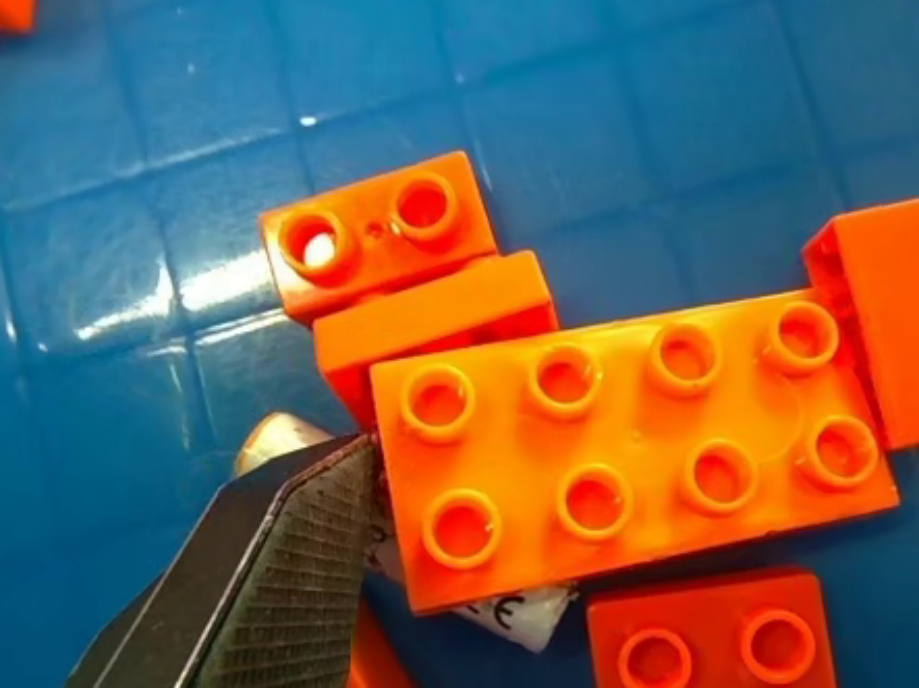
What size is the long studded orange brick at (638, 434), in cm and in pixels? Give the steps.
Physical span ≈ 6.0 cm
Opposite edges: (391, 491), (859, 385)
Span in the image = √((859 - 391)² + (491 - 385)²) = 480 px
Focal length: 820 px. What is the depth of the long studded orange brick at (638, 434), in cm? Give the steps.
Distance from the camera = focal length × physical span / span in the image = 820 × 6.0 / 480 = 10.2 cm
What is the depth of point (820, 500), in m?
0.100
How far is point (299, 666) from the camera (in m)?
0.075
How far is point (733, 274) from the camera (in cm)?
12.6
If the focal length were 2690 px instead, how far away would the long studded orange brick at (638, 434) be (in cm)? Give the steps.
Distance from the camera = focal length × physical span / span in the image = 2690 × 6.0 / 480 = 33.6 cm
